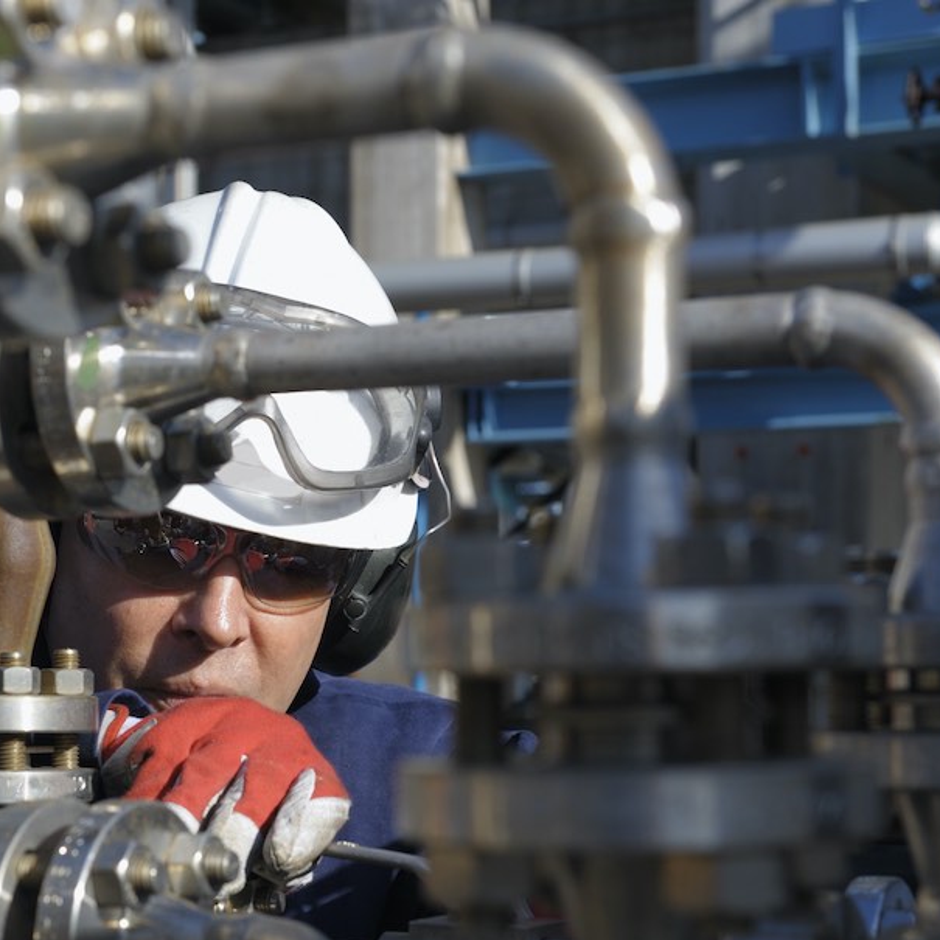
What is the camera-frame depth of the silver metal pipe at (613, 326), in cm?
57.1
